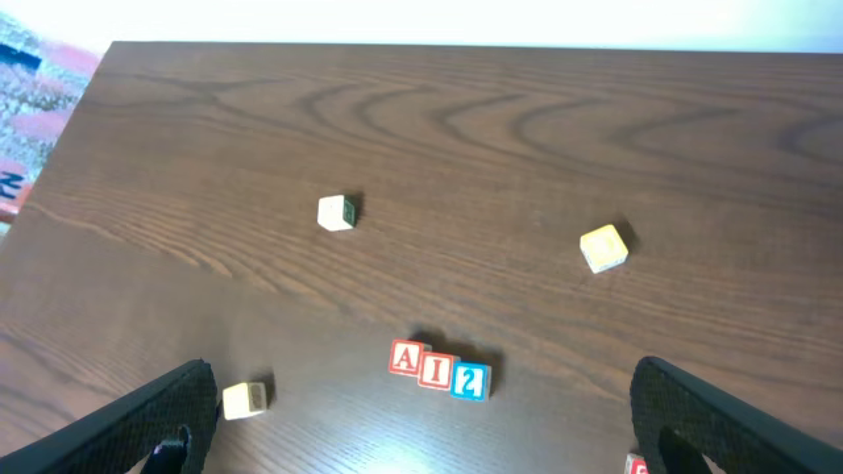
lateral correction for the red-bordered white cube located at <437, 362> (metres) = 0.017 right
finger-to-block located at <601, 245> gap (metres) = 0.321
end effector to the red-bordered white cube located at <437, 362> axial (metres) = 0.231
